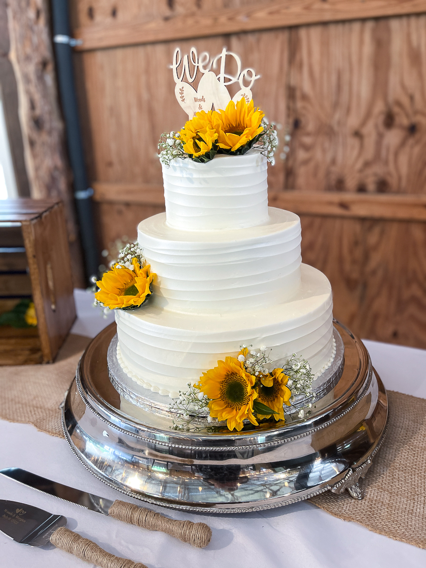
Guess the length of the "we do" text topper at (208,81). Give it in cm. 12.8 cm
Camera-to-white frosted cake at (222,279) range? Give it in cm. 84.5 cm
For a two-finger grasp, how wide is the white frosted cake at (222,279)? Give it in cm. 27.1 cm
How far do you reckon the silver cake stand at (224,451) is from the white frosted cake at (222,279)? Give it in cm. 23.3 cm
